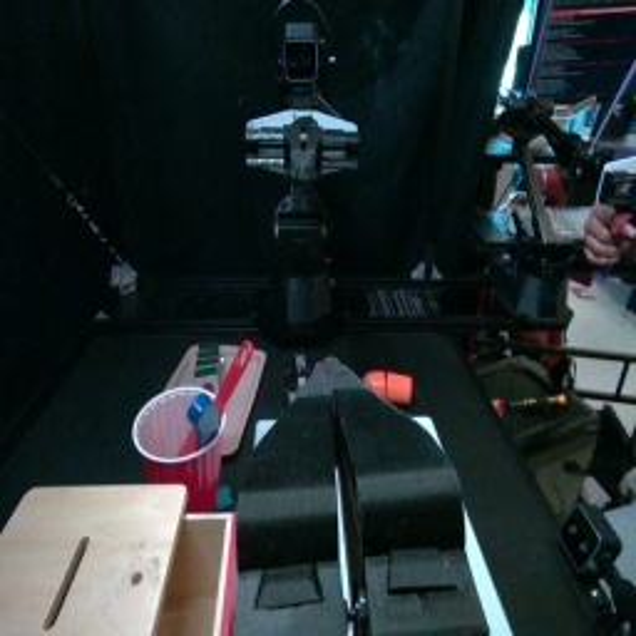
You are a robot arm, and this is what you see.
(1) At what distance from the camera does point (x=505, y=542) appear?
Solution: Roughly 45.3 centimeters.
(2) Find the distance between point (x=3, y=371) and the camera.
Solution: Roughly 56.9 centimeters.
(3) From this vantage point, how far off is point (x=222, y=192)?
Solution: Roughly 87.8 centimeters.
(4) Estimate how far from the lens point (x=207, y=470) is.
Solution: Roughly 39.9 centimeters.
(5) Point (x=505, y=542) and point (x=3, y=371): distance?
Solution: Roughly 72.0 centimeters.
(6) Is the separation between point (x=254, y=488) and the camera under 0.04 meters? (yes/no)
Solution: No.
